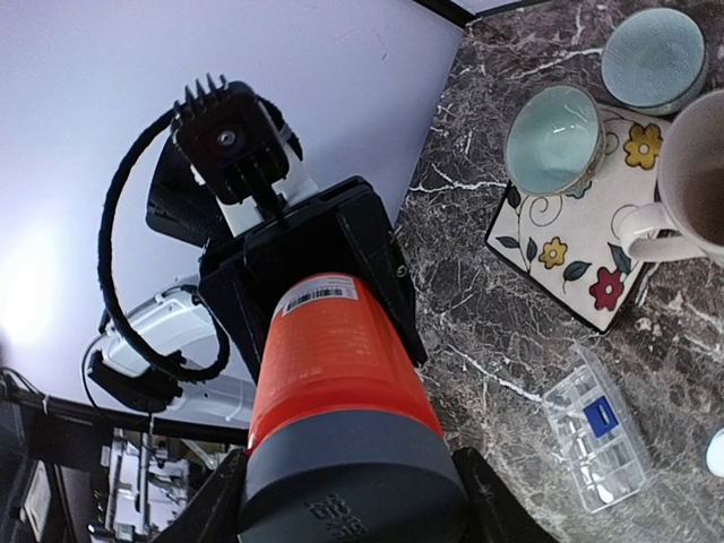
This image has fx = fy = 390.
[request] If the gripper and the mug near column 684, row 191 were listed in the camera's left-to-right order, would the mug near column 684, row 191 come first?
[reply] no
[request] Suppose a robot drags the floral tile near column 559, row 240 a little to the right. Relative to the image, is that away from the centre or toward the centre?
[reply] away from the centre
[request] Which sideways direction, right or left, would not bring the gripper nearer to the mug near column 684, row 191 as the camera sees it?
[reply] left
